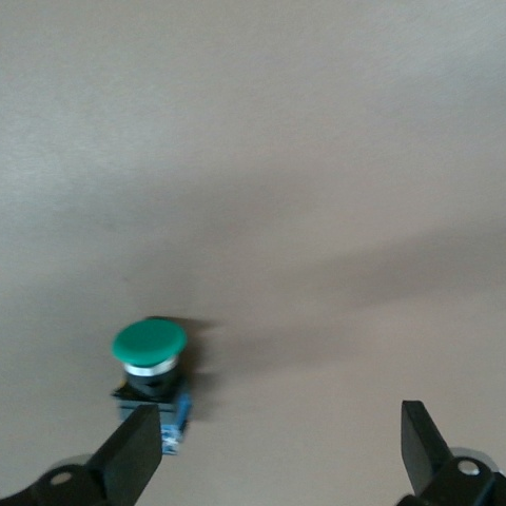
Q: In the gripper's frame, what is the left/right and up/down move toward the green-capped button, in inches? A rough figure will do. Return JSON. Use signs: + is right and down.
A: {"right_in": -3, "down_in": 0}
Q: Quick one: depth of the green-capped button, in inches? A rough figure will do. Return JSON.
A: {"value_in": 9}
